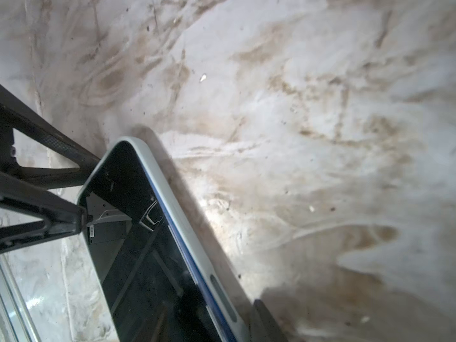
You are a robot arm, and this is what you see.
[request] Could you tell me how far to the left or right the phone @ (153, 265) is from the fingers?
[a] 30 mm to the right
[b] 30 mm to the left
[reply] b
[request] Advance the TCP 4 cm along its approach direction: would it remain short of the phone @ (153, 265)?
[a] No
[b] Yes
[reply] a
